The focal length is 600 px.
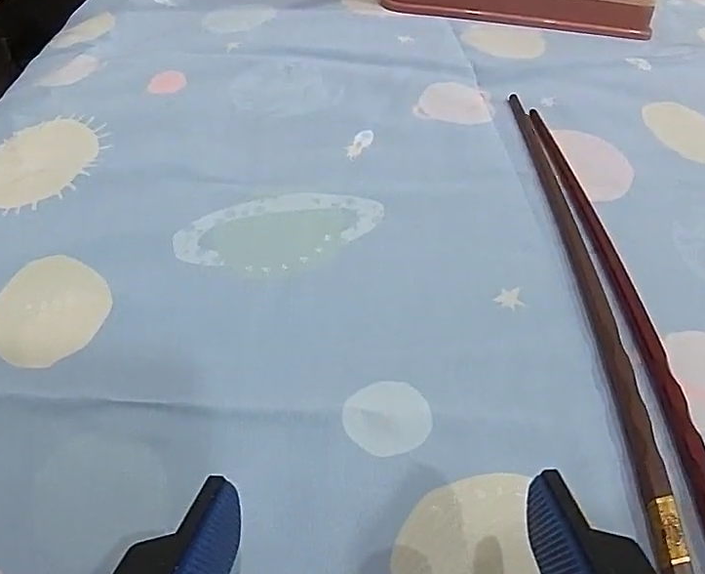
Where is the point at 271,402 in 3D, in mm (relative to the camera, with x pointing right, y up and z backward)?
(-23, -32, -166)

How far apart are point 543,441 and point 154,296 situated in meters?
0.13

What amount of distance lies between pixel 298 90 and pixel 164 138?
68mm

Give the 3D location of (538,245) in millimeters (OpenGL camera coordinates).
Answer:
(67, 15, -209)

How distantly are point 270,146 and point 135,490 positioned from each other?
151 mm

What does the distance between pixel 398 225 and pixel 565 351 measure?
2.92 inches

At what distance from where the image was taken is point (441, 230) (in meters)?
0.21

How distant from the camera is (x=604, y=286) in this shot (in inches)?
7.74

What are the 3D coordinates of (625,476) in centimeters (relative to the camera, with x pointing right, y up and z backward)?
(7.7, -5.3, -15.1)

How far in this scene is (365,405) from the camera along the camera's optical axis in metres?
0.17

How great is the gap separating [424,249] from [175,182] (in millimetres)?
102

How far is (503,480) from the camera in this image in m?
0.15

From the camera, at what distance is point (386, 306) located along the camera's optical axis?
0.19 meters

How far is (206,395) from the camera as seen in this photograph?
16.7 centimetres

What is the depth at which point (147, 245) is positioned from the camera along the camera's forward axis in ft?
0.68

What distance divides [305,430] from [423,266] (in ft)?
0.23

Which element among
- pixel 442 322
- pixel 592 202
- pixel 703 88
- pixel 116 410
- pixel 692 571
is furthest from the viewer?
pixel 703 88

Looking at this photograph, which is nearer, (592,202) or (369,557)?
(369,557)

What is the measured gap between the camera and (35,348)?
0.18 m

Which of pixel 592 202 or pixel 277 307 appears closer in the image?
pixel 277 307

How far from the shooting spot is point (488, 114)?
0.27 metres

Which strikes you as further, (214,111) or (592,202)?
(214,111)

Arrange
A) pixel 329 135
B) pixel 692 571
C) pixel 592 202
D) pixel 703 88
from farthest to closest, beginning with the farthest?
pixel 703 88
pixel 329 135
pixel 592 202
pixel 692 571
